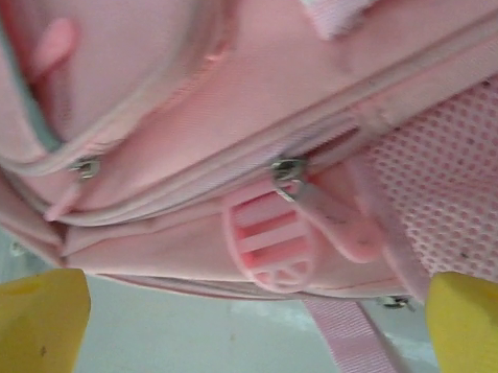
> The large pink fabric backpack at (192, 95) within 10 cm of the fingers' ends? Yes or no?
yes
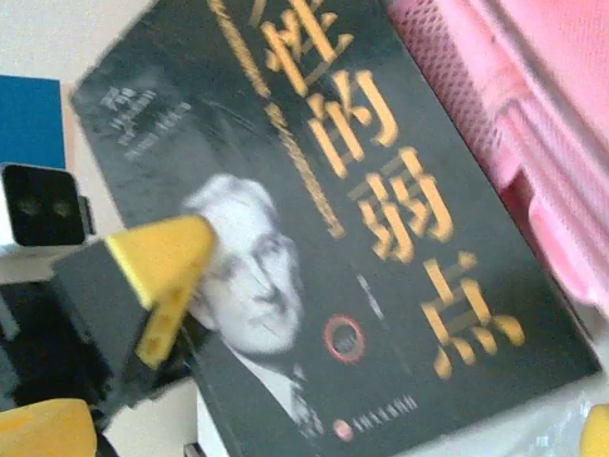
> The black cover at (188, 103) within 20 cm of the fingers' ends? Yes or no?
yes
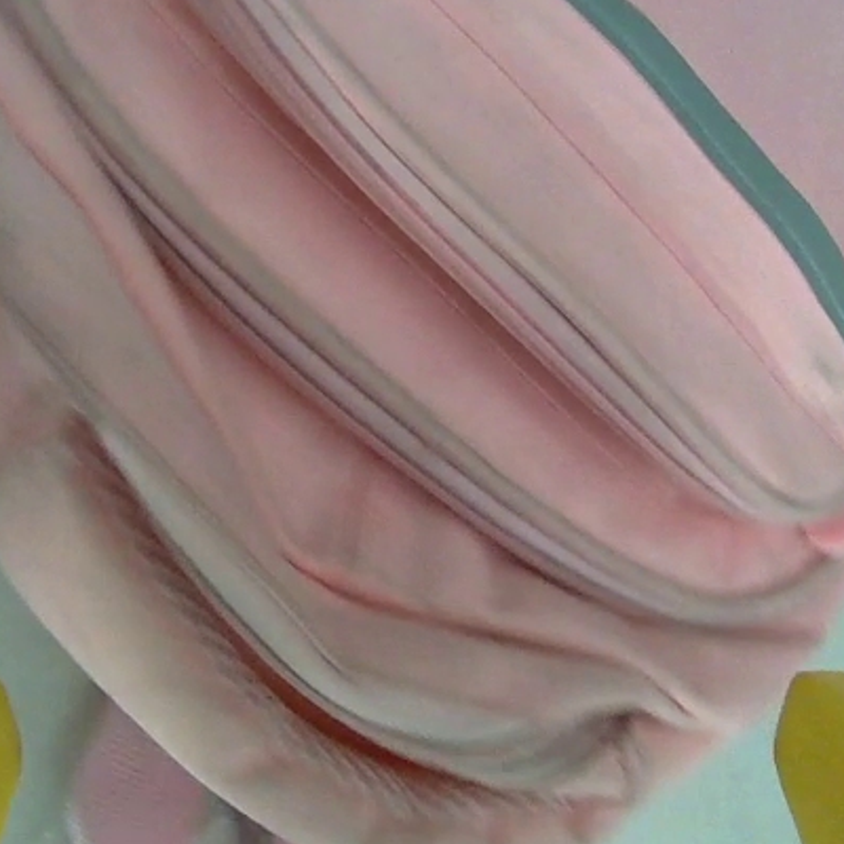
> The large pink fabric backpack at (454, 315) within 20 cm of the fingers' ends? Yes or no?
yes
